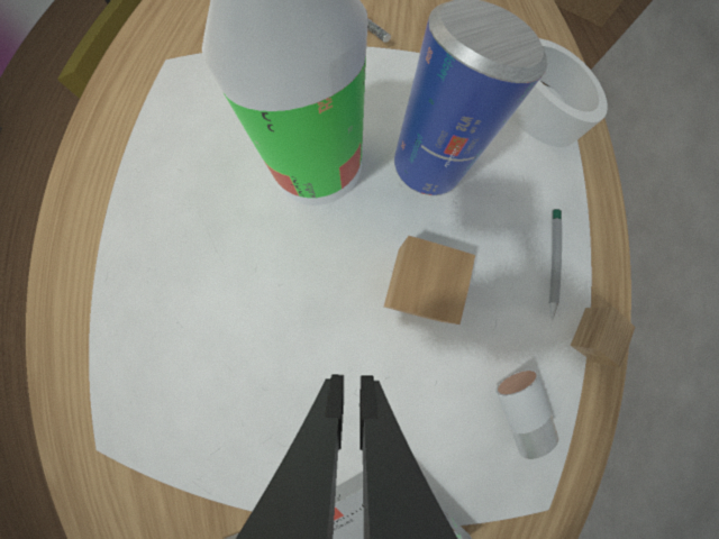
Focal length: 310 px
Q1. depth of the bottle at pixel (296, 87)
A1. 9.1 cm

Q2. the depth at the pen at pixel (555, 262)?
A2. 20.4 cm

Q3. I need to know which is nearer the camera, the can at pixel (464, 91) or the battery at pixel (528, 413).
A3. the can

Q4. Which lies at a shorter distance from the camera: the point at (283, 346) or the cube at pixel (430, 281)?
A4. the cube at pixel (430, 281)

Q5. Please estimate how far the bottle at pixel (296, 87) lies from the battery at pixel (528, 413).
A5. 22.2 cm

Q6. The point at (445, 180) — depth?
A6. 18.4 cm

Q7. Say which is more distant from the camera: the point at (480, 64) or the point at (444, 137).
A7. the point at (444, 137)

Q8. how about the point at (348, 145), is it farther than 11 cm from the camera
Reply YES or NO.
A8. YES

